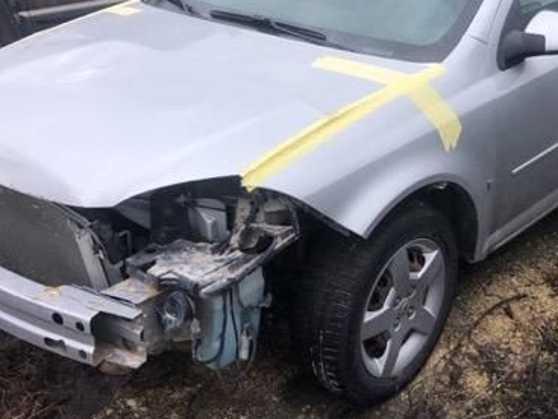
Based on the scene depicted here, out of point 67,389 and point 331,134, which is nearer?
point 331,134

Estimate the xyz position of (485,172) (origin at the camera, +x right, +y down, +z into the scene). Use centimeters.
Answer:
(75, -13, 291)

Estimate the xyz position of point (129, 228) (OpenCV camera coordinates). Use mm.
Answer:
(-448, 55, 2489)

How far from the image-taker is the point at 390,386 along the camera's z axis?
9.26 ft

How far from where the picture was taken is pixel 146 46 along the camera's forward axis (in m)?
3.01

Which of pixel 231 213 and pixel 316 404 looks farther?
pixel 316 404

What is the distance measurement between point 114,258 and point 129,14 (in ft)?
4.56

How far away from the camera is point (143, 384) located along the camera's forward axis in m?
2.96

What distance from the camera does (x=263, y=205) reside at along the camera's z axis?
2.36 m

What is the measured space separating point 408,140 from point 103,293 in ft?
3.39

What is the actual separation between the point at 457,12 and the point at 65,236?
156cm

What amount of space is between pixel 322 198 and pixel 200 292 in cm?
43

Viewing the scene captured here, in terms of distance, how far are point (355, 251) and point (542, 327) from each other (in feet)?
3.82

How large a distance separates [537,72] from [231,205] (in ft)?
4.56

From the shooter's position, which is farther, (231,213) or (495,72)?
(495,72)

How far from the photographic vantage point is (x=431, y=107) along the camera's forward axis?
8.67 feet

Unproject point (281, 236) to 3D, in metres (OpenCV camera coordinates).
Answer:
(0.01, 0.07, 2.33)

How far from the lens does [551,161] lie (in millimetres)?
3296

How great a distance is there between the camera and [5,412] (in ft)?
9.16

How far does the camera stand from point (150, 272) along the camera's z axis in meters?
2.25

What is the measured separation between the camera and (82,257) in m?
2.43
